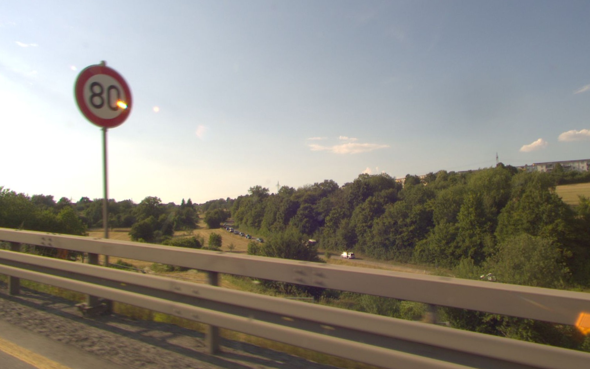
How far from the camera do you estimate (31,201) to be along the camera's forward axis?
7251cm

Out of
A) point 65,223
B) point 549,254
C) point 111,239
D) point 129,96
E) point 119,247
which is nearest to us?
point 119,247

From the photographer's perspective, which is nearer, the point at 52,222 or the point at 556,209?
the point at 52,222

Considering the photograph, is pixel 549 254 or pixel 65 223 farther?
pixel 65 223

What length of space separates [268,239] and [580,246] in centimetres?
5873

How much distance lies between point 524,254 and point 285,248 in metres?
28.5

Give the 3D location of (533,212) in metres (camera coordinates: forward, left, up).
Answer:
(74.44, -47.06, -5.25)

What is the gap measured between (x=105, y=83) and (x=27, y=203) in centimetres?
8219

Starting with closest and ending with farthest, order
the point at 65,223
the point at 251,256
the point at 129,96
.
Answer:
the point at 129,96 → the point at 251,256 → the point at 65,223

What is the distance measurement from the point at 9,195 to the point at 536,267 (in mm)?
80828

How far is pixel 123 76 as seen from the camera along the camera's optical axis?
16.4 feet

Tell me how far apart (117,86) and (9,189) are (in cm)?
8125

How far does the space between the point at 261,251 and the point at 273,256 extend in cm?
776

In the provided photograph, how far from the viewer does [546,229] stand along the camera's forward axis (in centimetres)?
6953

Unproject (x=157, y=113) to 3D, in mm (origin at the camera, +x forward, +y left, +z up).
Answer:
(5093, 1793, 901)

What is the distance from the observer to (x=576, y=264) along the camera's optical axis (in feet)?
218

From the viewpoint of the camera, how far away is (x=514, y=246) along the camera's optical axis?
1351 inches

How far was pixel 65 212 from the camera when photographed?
68.6 m

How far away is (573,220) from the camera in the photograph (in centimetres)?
7006

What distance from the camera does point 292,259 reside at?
172 feet

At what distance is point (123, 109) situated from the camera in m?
5.01

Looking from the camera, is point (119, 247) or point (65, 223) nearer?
point (119, 247)

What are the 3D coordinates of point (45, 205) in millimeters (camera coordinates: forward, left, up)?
(74040, 46919, -3835)
